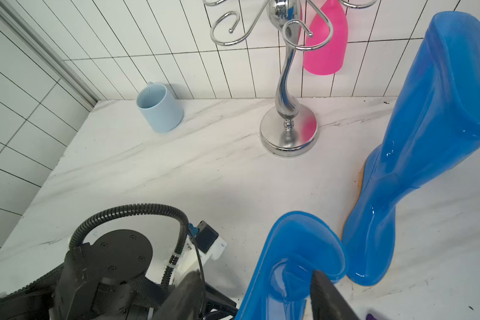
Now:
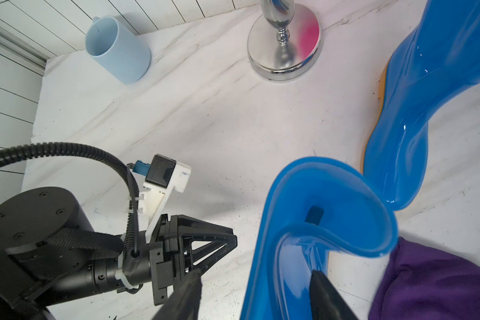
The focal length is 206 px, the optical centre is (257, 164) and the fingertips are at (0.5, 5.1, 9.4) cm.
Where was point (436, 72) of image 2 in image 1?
[393, 174]
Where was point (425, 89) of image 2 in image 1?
[386, 185]
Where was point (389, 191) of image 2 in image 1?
[361, 265]
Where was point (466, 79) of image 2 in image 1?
[409, 183]
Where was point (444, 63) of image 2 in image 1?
[395, 168]
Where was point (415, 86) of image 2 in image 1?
[380, 182]
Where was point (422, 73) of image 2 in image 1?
[385, 173]
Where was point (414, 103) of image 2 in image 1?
[379, 194]
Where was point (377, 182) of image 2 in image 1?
[351, 254]
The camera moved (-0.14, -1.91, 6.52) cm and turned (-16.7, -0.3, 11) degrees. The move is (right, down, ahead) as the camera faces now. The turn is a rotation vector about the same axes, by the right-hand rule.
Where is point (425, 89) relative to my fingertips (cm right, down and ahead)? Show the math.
Match in image 1: (386, 185)
Lens distortion: small
Corrected for the turn = (386, 185) rotated by (16.7, 0.3, -11) degrees = (387, 98)
Parallax in x = 387 - 425 = -38 px
Pixels from centre = 387 - 257 = 130 px
Depth = (focal length * move right - pixels from centre * move ahead) / parallax = (206 * (-0.14) - 130 * 6.52) / (-38) = (-28.84 - 847.6) / (-38) = -876.44 / (-38) = 23.1 cm
Right of the camera: about 19.0 cm
Down from the camera: about -7.9 cm
From the fingertips = (right, down, depth) - fingertips = (19.0, -7.9, 23.1) - (0.5, 5.1, 9.4) = (18.5, -13.0, 13.7) cm
If I closed now, would that point be between the fingertips? no
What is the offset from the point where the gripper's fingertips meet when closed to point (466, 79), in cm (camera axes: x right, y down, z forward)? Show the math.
Match in image 1: (409, 183)
Lens distortion: small
Corrected for the turn = (409, 183) rotated by (16.7, 0.3, -11) degrees = (411, 92)
Parallax in x = 411 - 466 = -55 px
Pixels from centre = 411 - 257 = 154 px
Depth = (focal length * move right - pixels from centre * move ahead) / parallax = (206 * (-0.14) - 154 * 6.52) / (-55) = (-28.84 - 1004.08) / (-55) = -1032.92 / (-55) = 18.8 cm
Right of the camera: about 19.2 cm
Down from the camera: about -7.2 cm
From the fingertips = (right, down, depth) - fingertips = (19.2, -7.2, 18.8) - (0.5, 5.1, 9.4) = (18.7, -12.3, 9.4) cm
If I closed now, would that point be between the fingertips? no
